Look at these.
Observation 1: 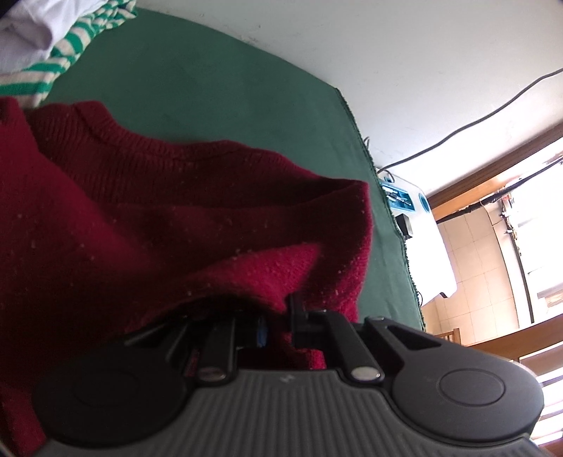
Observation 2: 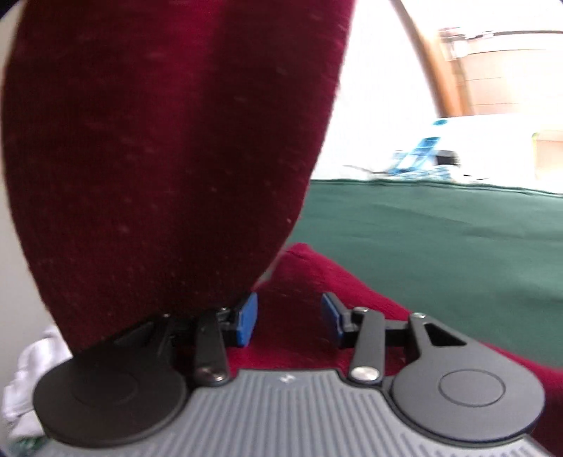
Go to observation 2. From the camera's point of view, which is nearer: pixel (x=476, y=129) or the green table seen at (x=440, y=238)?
Between pixel (x=476, y=129) and the green table seen at (x=440, y=238), the lens is nearest to the green table seen at (x=440, y=238).
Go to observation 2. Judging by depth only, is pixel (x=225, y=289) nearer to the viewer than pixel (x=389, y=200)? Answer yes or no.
yes
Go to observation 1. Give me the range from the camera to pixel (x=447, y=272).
Seen from the camera, pixel (x=447, y=272) lies at a depth of 82.1 centimetres.
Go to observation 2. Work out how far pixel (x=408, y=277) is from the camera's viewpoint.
Pixel (x=408, y=277) is at a depth of 21.7 centimetres.
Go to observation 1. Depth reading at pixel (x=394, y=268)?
The scene depth at pixel (x=394, y=268) is 30.0 centimetres.
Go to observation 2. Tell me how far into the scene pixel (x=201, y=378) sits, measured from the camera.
In camera coordinates, pixel (x=201, y=378) has a depth of 6.1 centimetres.
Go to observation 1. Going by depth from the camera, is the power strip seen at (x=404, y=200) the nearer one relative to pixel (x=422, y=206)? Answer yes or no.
yes
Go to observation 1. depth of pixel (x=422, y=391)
The distance between the lens and pixel (x=422, y=391) is 5.3 centimetres.
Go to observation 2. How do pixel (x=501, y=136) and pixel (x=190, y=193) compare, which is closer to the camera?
Comparing pixel (x=501, y=136) and pixel (x=190, y=193), the smaller distance from the camera belongs to pixel (x=190, y=193).
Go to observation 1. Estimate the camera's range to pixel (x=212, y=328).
Seen from the camera, pixel (x=212, y=328) lies at a depth of 8.9 centimetres.
